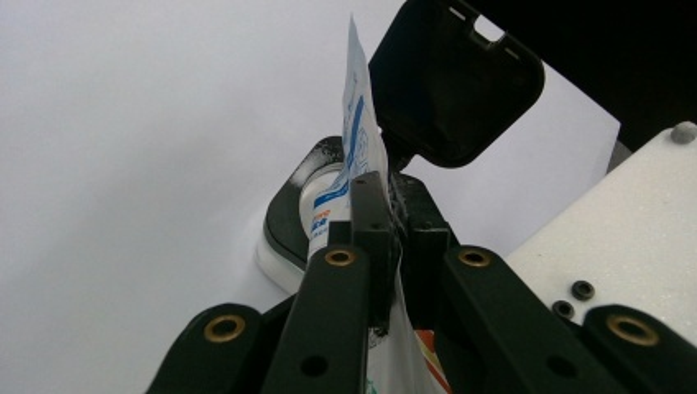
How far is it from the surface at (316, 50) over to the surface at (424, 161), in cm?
That's roughly 14.3cm.

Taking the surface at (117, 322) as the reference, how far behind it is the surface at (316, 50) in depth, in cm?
Roughly 12.6cm farther from the camera.

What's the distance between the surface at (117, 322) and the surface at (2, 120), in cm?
The distance is about 14.9cm.

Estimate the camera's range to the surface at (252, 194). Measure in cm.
Its depth is about 25.5cm.

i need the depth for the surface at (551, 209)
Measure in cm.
Estimated at 34.1cm.

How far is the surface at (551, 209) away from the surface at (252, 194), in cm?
About 27.8cm apart.

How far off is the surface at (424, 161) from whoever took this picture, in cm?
Depth: 31.6cm.

